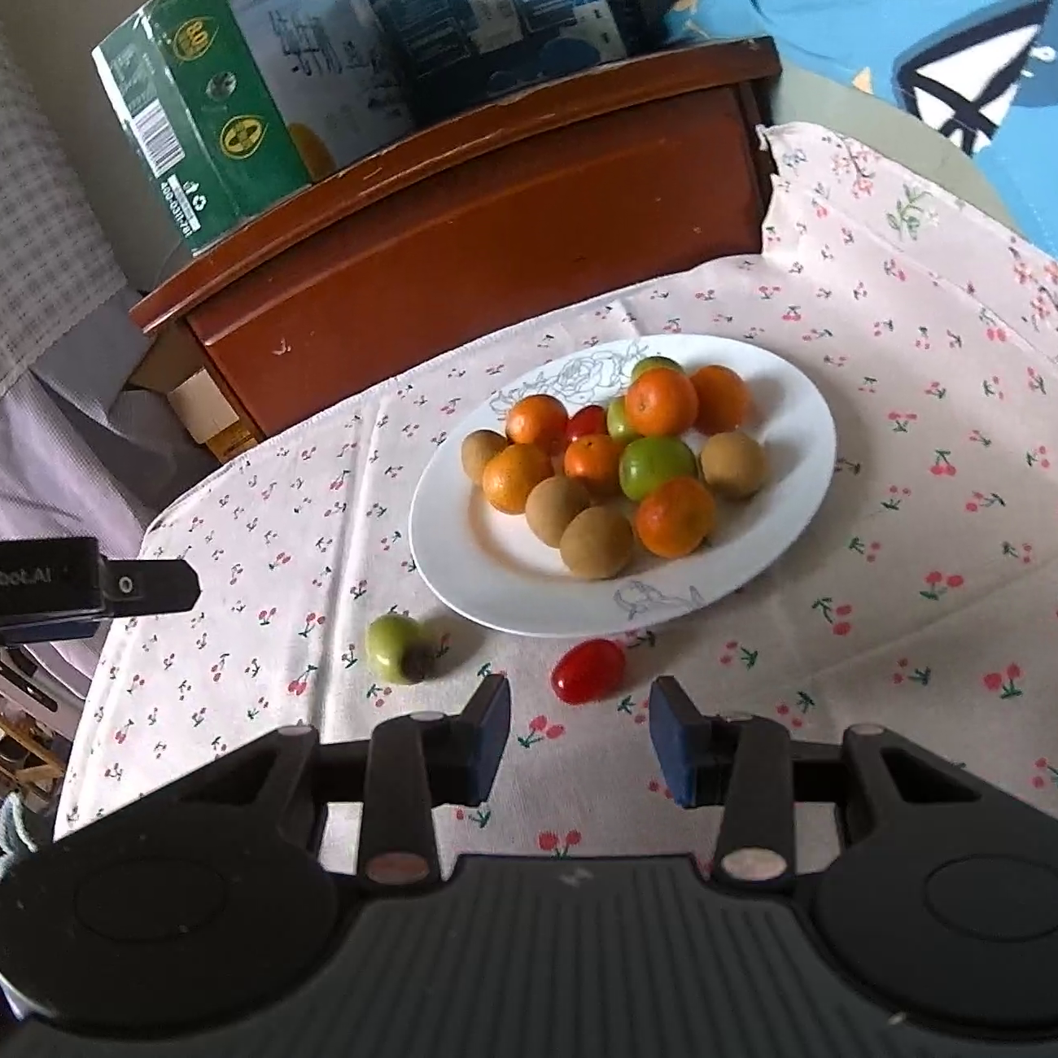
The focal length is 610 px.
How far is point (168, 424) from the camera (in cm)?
55.0
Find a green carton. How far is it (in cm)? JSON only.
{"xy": [200, 119], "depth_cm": 26.3}
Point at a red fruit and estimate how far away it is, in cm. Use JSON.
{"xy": [589, 670], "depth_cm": 20.6}
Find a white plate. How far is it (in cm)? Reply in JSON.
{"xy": [481, 560], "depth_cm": 26.6}
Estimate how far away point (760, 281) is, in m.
0.37
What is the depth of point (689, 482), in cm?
22.5
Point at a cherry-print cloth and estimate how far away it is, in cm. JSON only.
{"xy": [1010, 585], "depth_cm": 17.6}
